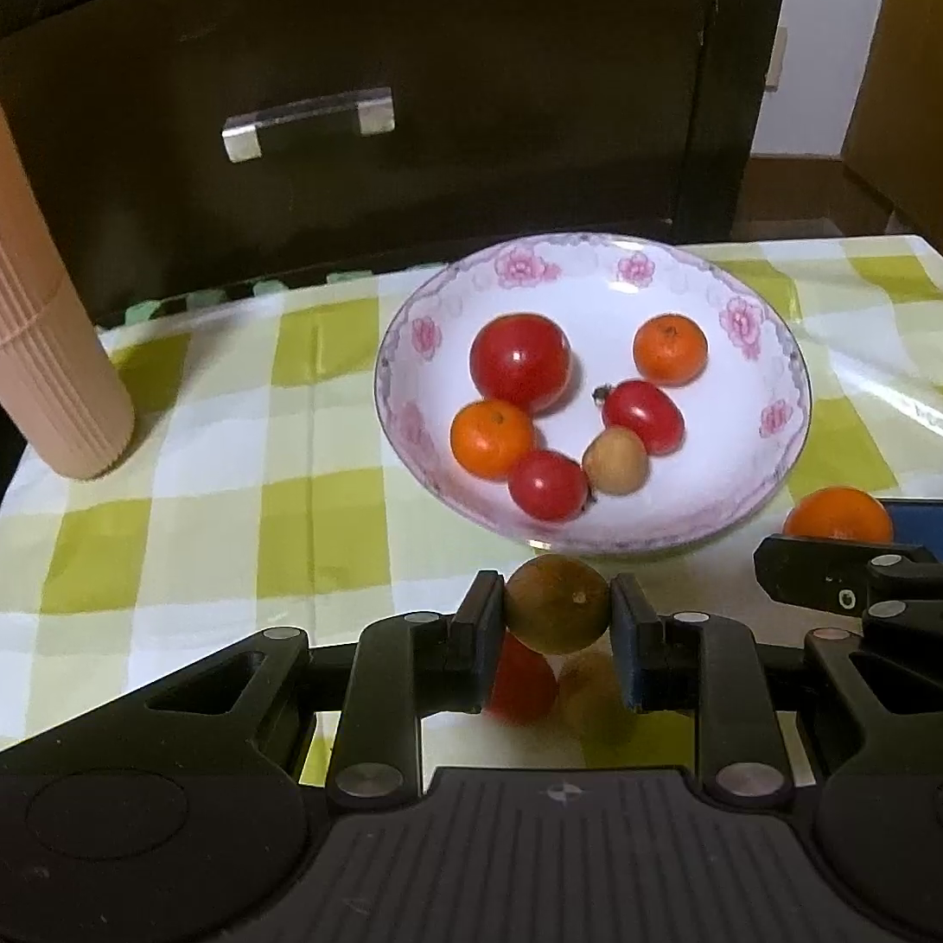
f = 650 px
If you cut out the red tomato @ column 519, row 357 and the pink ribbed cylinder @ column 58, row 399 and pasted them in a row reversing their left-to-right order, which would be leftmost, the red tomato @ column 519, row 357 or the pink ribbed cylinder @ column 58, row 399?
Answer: The red tomato.
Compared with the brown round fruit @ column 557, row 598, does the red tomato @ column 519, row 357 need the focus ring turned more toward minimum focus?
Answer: No.
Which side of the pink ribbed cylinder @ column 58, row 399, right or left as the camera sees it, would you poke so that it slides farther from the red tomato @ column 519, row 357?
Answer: Right.
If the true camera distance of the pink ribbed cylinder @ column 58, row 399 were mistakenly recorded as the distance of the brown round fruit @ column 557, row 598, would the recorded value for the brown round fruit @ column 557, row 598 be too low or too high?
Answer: Too high.
